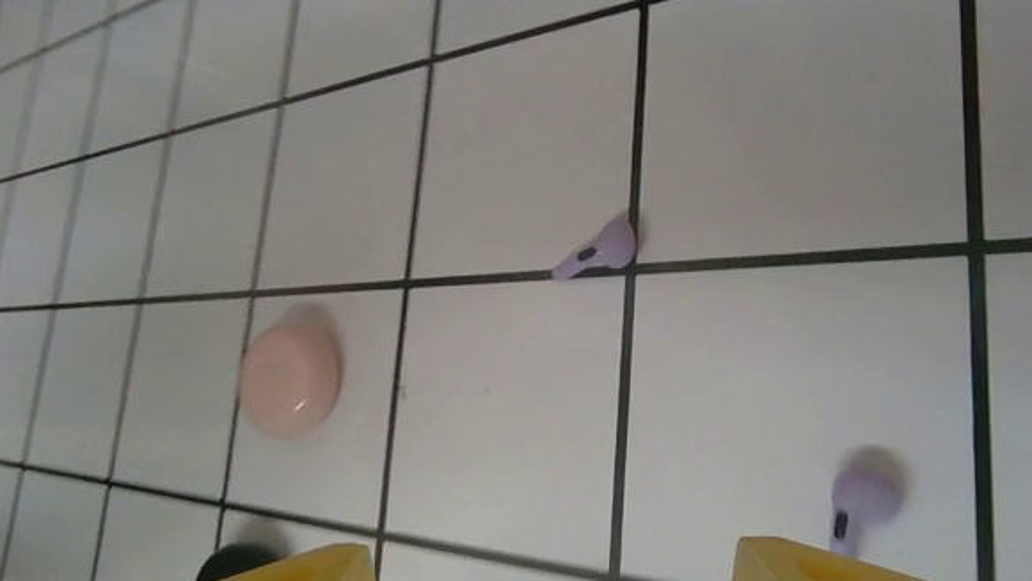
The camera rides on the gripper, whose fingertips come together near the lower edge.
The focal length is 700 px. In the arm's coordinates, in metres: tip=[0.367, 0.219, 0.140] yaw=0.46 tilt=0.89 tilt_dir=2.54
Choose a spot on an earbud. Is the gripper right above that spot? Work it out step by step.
Earbud: pixel (864, 496)
Spot straight below the gripper: (785, 544)
Offset right in the image ≈ 0.024 m
Offset up in the image ≈ 0.013 m
Image right, in the arm's axes = (cos(yaw), sin(yaw)) = (cos(0.46), sin(0.46)) = (0.896, 0.444)
Image up, in the arm's axes = (-sin(yaw), cos(yaw)) = (-0.444, 0.896)
Move = offset right * image right + offset up * image up = 0.024 * (0.896, 0.444) + 0.013 * (-0.444, 0.896) = (0.016, 0.022) m
Goal = tip + move = (0.367, 0.219) + (0.016, 0.022) = (0.383, 0.241) m
Length of the move = sqrt(0.016^2 + 0.022^2) = 0.027 m
Lined up (within 0.02 m)? 0.027 >= 0.02, so no
